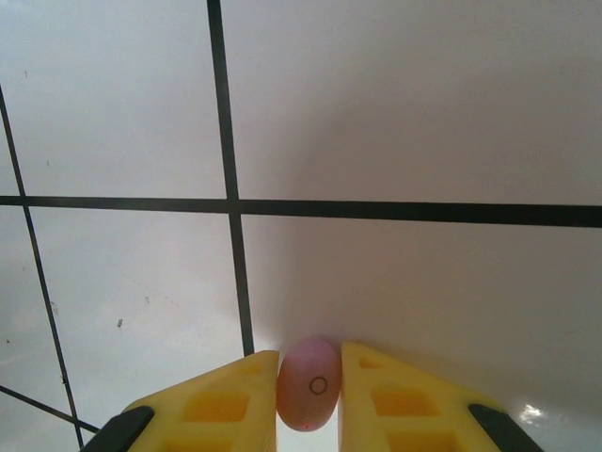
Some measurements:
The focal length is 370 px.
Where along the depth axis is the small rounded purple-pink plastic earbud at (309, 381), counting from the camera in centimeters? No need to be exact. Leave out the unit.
9
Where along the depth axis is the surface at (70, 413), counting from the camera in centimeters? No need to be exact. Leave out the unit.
17
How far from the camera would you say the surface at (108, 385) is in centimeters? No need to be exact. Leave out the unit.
15
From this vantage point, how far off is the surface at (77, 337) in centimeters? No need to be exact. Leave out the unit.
15
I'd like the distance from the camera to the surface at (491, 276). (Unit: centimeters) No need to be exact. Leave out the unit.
7
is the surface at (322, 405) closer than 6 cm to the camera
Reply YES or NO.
NO
